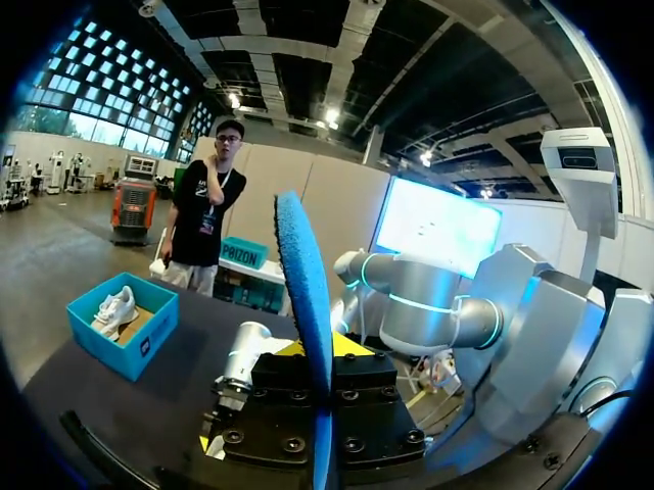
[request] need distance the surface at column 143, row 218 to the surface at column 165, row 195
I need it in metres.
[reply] 2.847
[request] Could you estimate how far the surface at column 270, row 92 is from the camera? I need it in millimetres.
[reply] 4832
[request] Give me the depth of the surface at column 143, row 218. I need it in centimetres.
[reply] 260.3
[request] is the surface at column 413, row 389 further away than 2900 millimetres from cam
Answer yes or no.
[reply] No.
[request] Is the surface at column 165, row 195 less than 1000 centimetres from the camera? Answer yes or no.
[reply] Yes.
